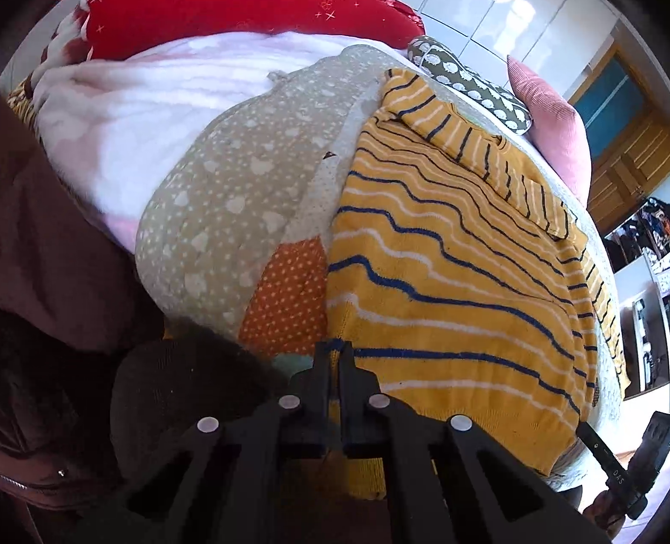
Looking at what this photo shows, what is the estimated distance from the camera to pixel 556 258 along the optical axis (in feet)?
0.838

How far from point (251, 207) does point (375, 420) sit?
0.469 feet

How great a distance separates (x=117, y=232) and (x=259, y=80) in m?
0.235

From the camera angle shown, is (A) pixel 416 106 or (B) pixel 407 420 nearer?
(B) pixel 407 420

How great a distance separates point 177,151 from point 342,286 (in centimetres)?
16.2

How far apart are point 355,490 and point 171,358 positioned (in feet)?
0.411

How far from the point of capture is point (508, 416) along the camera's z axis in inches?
5.38

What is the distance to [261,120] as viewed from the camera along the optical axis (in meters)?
0.199

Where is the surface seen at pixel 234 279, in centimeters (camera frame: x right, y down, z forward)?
(-6.2, 0.4, 15.4)

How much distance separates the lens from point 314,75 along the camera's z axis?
287 millimetres

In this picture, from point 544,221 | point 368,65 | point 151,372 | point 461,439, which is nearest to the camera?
point 461,439

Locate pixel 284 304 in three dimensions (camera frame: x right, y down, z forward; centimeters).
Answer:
(-3.0, 2.0, 15.5)

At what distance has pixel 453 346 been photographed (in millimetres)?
147

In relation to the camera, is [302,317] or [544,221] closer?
[302,317]

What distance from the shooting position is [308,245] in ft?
0.536

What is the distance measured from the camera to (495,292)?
0.583 ft

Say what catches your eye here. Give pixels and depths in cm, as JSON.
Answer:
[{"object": "yellow striped sweater", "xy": [454, 267], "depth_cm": 17.7}]

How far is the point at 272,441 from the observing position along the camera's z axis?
0.059 m
